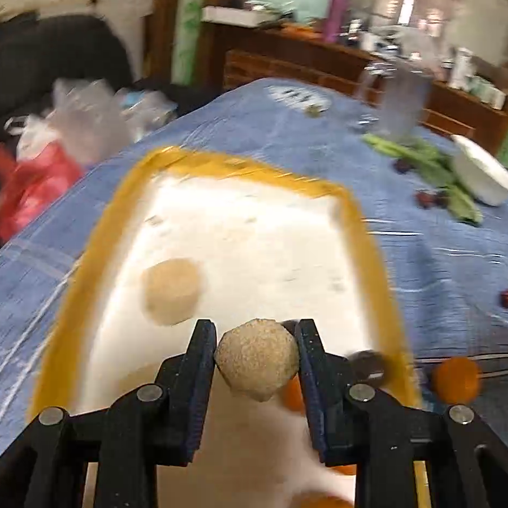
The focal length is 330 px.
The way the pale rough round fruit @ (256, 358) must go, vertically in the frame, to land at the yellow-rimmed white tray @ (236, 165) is up.
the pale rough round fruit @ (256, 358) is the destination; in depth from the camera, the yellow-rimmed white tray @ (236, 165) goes closer
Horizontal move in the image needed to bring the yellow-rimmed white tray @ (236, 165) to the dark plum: right.
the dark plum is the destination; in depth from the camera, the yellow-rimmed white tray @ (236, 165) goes closer
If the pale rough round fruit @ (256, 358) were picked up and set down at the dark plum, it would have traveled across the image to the right.
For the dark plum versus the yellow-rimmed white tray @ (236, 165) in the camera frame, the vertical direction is down.
